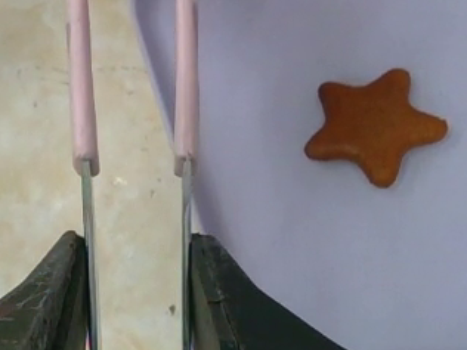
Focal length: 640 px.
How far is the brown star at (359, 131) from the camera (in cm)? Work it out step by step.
Actual size ≈ 4.3 cm
Opposite edges: (328, 160), (410, 85)
Size in pixels = √((410 − 328)² + (160 − 85)²) = 111 px
Distance from the camera = focal length × actual size ÷ size in pixels = 640 × 4.3 ÷ 111 = 24.8 cm
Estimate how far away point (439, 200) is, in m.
0.24
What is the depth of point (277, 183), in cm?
25.6
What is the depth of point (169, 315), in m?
0.26
